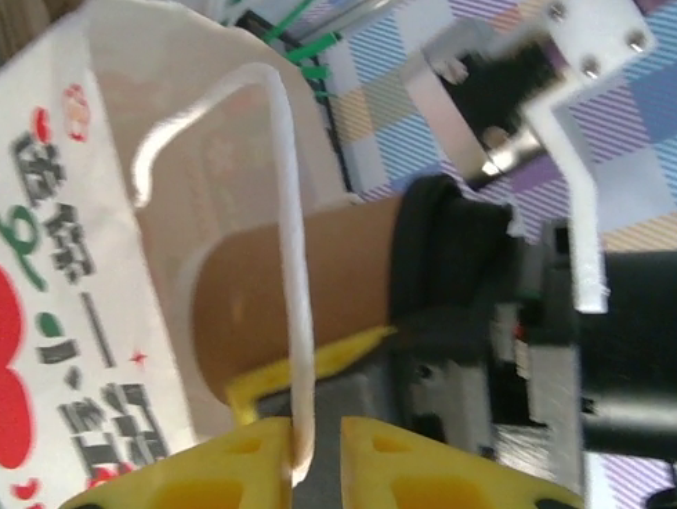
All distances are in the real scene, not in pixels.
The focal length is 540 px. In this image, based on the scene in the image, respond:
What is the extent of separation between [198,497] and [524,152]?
104 millimetres

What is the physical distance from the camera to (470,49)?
127mm

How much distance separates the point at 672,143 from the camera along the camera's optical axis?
26.48 inches

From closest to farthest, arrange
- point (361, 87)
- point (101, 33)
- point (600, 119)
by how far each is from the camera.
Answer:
point (101, 33) < point (600, 119) < point (361, 87)

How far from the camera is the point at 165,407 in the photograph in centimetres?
16.8

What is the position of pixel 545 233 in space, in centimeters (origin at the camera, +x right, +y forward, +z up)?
(6.7, 17.9, 0.7)

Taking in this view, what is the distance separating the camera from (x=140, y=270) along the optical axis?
16.6cm

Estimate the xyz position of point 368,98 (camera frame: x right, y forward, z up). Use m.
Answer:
(0.049, 0.898, 0.259)

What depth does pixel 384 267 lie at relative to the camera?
150 millimetres

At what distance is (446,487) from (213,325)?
11.5 centimetres

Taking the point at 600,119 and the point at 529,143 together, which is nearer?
the point at 529,143

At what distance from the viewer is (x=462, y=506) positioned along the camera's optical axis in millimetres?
72

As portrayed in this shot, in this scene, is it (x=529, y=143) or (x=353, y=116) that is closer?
(x=529, y=143)

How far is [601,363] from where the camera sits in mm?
140

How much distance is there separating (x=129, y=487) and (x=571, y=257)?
0.136 m

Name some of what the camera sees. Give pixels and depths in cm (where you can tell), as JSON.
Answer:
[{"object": "black lid", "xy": [437, 280], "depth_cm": 14.5}, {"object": "white handle", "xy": [288, 224]}]

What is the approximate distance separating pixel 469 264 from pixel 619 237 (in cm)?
63.6

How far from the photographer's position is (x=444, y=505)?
7.3 centimetres
